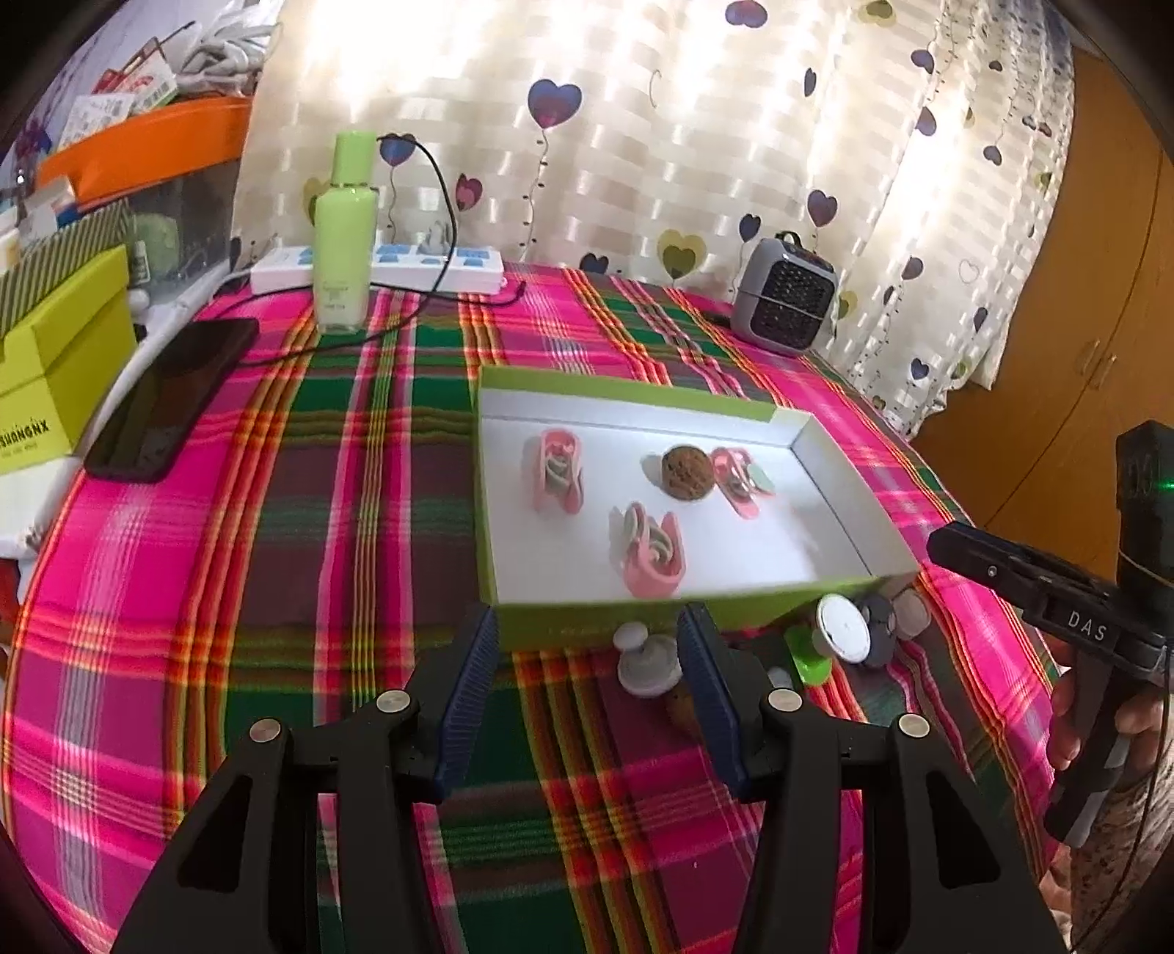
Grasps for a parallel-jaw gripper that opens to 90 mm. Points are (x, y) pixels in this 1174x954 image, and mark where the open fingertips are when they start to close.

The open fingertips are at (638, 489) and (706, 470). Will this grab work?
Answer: Yes

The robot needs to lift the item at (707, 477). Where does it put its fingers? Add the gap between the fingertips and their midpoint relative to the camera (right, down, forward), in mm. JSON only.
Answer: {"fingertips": [[639, 462], [721, 507]], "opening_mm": 53, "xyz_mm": [52, -8, 249]}

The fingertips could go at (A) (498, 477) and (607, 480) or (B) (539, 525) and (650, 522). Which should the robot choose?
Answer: A

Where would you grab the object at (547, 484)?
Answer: [[511, 473], [597, 481]]

